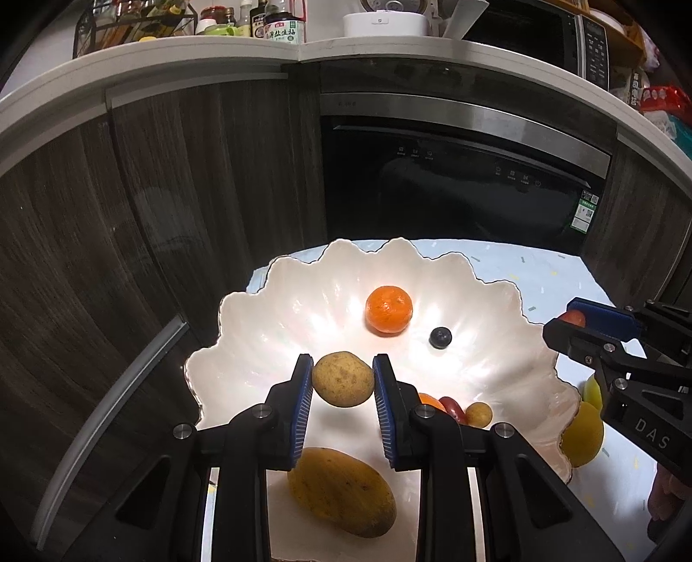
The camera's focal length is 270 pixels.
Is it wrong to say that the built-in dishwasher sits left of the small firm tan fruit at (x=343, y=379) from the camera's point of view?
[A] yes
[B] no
[A]
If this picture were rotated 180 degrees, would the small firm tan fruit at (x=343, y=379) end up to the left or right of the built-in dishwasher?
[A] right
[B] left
[A]
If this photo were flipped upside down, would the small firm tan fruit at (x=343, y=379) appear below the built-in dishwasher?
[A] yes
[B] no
[B]
